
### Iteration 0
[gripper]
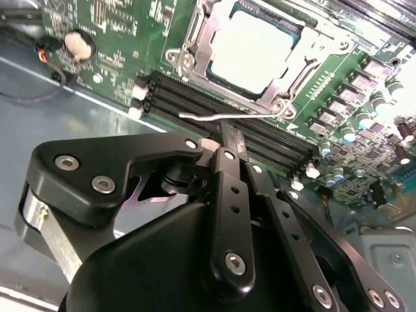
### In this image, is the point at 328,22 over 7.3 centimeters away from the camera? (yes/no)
Yes.

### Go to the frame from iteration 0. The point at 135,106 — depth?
About 20.1 centimeters.


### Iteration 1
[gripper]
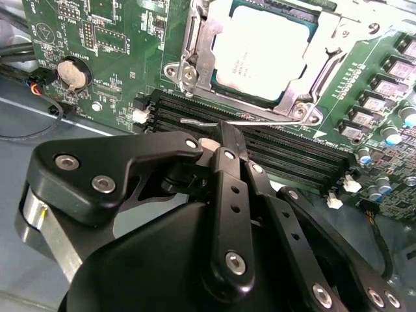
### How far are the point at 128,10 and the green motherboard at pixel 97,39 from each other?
About 3.0 centimeters.

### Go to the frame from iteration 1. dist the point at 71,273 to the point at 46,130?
About 15.1 centimeters.


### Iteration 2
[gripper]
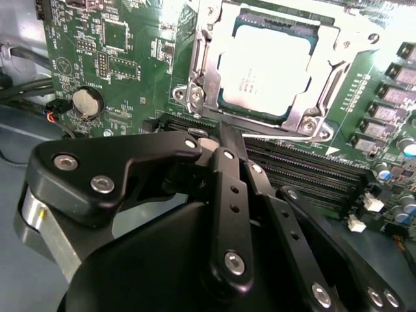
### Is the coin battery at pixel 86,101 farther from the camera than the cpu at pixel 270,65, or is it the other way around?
The coin battery.

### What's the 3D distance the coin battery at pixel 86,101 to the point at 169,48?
About 7.4 centimeters.

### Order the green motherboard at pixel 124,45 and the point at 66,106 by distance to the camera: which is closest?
The green motherboard at pixel 124,45.

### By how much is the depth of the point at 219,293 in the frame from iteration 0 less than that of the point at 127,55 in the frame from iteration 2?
10.3 centimeters.


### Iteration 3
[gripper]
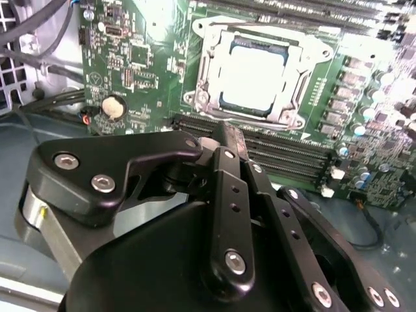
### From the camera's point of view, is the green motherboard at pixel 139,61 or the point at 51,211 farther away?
The green motherboard at pixel 139,61.

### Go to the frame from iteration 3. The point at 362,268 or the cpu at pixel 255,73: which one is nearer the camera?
The point at 362,268.

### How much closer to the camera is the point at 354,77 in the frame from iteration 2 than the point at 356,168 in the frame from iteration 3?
8.8 centimeters.


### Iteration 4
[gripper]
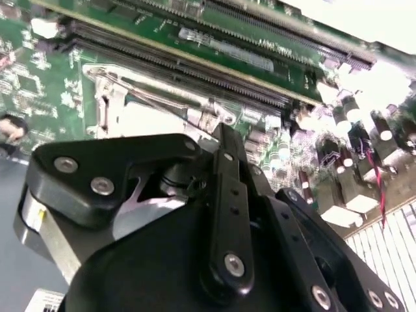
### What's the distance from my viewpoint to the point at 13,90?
About 18.8 centimeters.

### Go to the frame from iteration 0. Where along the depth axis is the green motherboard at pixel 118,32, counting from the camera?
About 18.0 centimeters.

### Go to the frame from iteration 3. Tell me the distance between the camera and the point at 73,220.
About 7.0 centimeters.


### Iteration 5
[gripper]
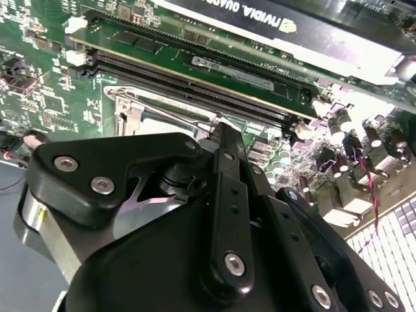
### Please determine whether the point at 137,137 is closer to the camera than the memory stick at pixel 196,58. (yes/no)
Yes.

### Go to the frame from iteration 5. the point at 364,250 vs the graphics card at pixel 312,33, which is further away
The point at 364,250.

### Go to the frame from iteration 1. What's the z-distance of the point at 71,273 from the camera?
About 6.3 centimeters.

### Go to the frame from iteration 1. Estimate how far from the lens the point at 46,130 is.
About 18.2 centimeters.

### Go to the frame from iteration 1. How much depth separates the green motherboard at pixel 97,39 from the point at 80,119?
About 4.6 centimeters.

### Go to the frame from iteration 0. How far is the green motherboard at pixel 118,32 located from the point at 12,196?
About 12.7 centimeters.

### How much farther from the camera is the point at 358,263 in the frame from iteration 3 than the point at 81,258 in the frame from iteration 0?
2.7 centimeters.

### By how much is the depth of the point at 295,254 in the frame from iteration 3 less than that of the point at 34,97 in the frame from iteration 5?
12.8 centimeters.

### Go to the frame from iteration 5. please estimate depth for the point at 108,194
About 7.1 centimeters.

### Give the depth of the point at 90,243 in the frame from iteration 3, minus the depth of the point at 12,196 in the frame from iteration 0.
-8.6 centimeters.

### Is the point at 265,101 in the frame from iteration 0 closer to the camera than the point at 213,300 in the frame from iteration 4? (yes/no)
No.

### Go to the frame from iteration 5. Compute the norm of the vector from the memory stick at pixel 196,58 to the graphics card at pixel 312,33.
About 8.0 centimeters.

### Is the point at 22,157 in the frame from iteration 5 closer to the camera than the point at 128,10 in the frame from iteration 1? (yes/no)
No.

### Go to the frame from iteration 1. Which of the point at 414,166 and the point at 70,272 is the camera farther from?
The point at 414,166.

